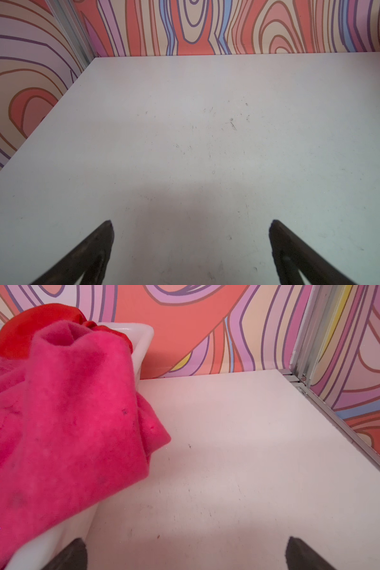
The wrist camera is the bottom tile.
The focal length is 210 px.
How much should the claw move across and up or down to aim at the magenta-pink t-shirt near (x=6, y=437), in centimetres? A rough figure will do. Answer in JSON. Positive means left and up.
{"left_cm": 11, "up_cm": 3}
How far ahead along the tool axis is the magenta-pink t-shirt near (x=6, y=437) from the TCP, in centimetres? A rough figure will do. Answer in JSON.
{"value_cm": 5}
